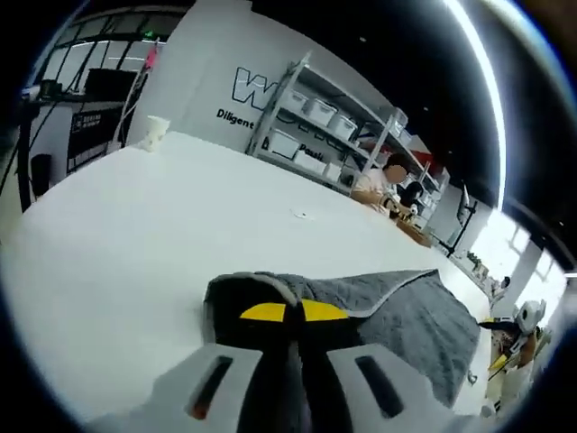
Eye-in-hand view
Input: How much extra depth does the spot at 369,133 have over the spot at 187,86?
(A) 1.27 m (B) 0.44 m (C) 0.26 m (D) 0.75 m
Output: A
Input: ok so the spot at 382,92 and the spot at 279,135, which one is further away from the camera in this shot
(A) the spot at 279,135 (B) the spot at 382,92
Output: B
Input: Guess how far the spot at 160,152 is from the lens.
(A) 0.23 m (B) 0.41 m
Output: B
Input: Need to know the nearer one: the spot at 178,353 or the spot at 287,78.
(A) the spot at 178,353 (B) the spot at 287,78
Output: A
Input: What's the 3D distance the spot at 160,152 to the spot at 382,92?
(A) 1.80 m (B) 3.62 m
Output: B
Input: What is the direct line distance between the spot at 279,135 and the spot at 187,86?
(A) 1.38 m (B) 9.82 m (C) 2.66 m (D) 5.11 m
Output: A
